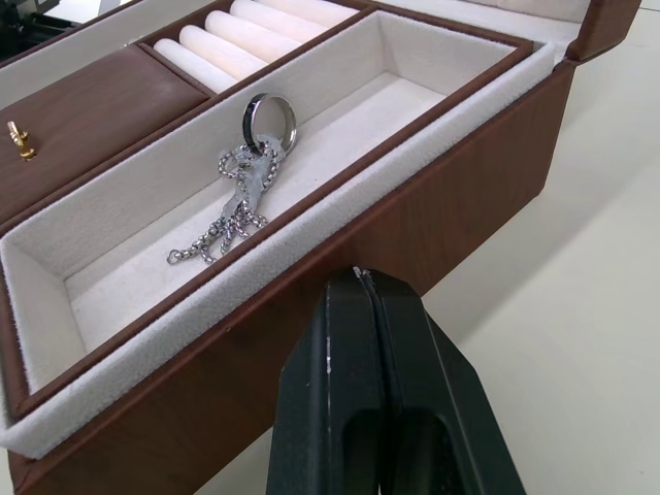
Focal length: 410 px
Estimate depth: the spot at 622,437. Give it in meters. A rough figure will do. Approximately 0.10 m.
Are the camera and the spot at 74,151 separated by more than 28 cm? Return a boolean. false
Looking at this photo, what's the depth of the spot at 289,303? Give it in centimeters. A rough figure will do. About 9 cm from the camera.
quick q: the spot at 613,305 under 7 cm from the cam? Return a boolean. false
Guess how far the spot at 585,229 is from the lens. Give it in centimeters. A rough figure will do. 14 cm, roughly.
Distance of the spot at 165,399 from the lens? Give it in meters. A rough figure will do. I'd estimate 0.08 m.
